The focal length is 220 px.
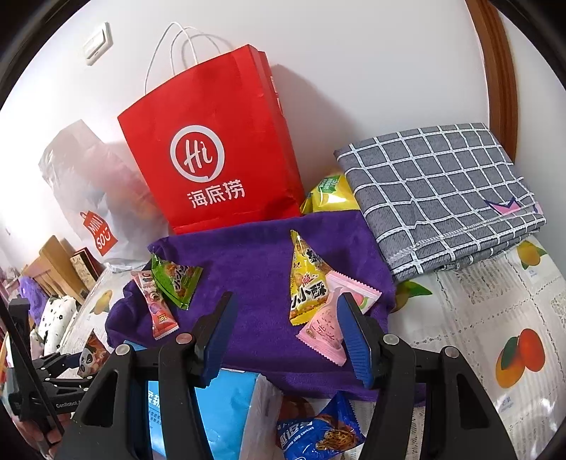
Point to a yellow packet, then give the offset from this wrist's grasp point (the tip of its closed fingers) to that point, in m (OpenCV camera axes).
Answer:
(307, 279), offset (0.018, -0.001, 0.067)

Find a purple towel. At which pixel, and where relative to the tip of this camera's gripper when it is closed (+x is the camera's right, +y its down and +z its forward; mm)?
(261, 279), offset (-32, 11, 135)

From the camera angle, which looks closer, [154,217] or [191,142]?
[191,142]

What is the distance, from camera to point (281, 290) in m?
0.243

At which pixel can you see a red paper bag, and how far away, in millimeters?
(215, 159), 261 millimeters

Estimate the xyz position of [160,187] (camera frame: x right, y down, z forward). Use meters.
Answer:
(-0.200, -0.084, 0.295)

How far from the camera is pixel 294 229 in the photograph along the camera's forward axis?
29.4cm

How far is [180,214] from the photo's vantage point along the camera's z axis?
32.8 cm

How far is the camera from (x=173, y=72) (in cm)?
26.3

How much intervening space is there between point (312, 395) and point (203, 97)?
1.073ft

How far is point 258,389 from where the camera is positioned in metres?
0.116

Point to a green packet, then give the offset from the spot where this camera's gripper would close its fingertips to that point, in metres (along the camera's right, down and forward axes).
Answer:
(176, 279), offset (-0.147, 0.014, 0.129)

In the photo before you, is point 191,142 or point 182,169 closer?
point 191,142

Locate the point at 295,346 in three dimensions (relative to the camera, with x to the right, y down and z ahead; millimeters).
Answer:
(8, 97, 185)

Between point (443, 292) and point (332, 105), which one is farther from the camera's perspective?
point (332, 105)

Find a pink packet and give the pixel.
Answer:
(325, 327)

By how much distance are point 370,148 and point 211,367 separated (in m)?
0.336

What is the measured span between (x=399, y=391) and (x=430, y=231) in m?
0.208

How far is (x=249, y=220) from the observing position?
12.52 inches

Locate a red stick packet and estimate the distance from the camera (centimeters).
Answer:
[155,308], 23.7 centimeters

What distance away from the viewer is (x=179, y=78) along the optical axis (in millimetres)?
190

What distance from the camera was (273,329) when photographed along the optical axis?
0.205 meters

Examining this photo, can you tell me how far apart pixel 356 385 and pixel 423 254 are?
0.144m
